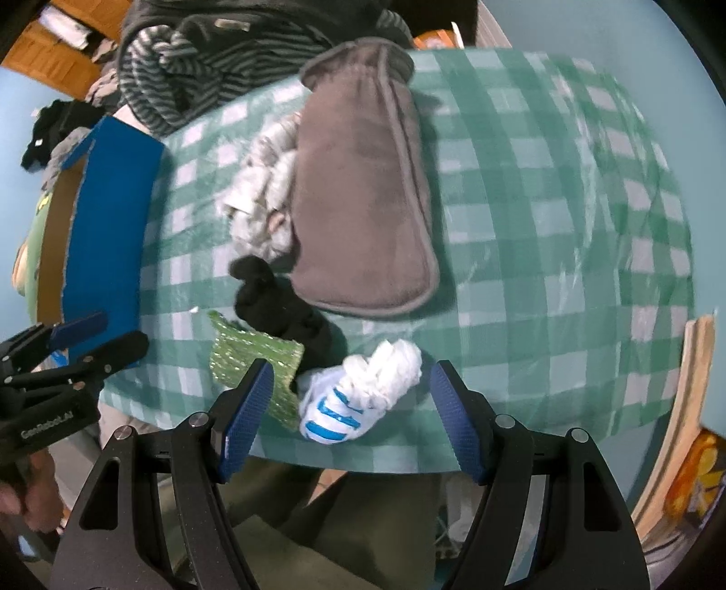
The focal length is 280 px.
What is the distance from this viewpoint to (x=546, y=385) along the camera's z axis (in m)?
0.165

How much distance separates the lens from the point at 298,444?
0.215 m

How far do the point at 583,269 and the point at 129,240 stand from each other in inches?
18.34

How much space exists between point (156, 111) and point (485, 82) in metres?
0.545

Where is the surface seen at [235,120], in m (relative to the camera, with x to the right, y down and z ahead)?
(-0.132, -0.198, 0.255)

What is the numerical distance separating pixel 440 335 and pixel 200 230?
248 mm

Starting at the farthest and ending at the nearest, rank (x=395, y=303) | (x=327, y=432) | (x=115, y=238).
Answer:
(x=115, y=238) → (x=395, y=303) → (x=327, y=432)

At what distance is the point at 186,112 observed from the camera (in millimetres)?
389

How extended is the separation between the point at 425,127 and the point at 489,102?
2.78 inches

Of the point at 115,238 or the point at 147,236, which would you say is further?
the point at 147,236

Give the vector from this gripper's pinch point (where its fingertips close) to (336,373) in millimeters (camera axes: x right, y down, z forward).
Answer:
(-11, 16, 50)

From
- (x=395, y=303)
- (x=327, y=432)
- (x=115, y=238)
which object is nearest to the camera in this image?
(x=327, y=432)

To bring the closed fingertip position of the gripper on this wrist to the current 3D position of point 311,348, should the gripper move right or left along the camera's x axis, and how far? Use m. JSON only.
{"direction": "left", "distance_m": 0.029}

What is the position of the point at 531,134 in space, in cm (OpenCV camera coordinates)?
(15.4, -13.7, 17.5)

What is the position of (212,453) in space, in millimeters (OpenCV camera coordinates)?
(-40, 46, 65)

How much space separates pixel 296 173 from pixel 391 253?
0.087 metres

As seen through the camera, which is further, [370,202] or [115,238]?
[115,238]

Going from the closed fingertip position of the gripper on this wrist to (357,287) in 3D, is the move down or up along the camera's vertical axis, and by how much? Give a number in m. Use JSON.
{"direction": "up", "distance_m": 0.040}

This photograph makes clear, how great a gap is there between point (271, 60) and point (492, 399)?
590mm

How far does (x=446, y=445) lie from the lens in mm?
183

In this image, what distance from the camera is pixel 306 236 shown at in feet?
0.623

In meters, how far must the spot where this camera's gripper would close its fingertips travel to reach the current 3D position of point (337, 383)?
0.050

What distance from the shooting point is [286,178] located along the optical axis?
0.592ft

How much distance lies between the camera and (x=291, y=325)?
0.188 m

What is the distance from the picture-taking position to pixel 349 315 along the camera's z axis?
0.686 ft

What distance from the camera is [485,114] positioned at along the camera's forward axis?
0.611 ft

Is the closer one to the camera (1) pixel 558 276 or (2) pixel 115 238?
(1) pixel 558 276
